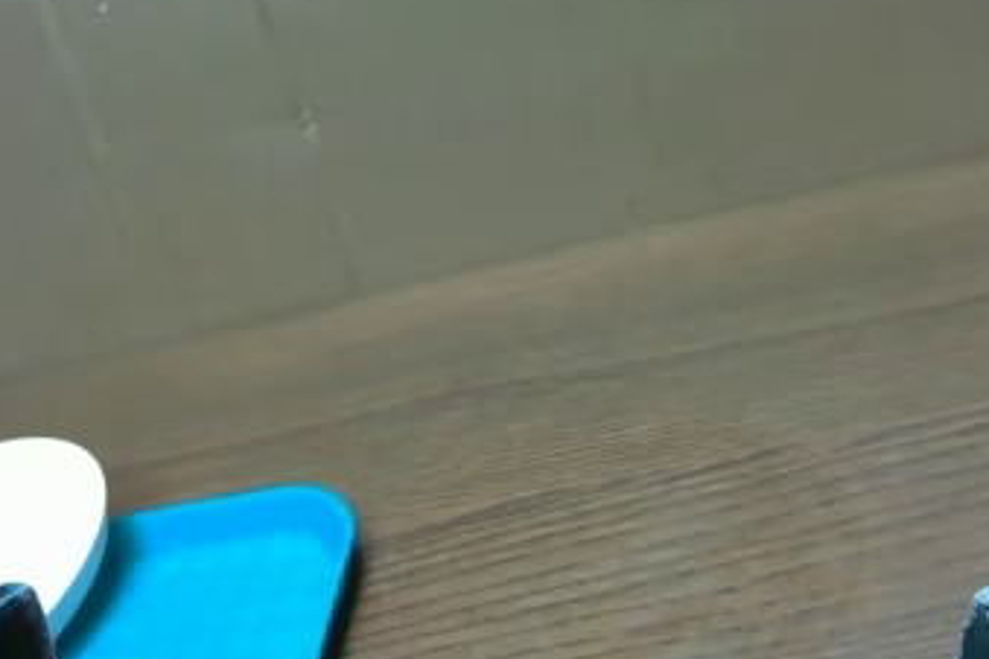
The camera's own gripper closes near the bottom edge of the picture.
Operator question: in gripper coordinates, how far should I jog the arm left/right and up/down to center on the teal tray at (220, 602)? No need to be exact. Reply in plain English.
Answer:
Move the gripper 119 millimetres to the left and 212 millimetres down.
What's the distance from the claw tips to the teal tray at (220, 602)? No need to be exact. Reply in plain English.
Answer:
About 337 millimetres.
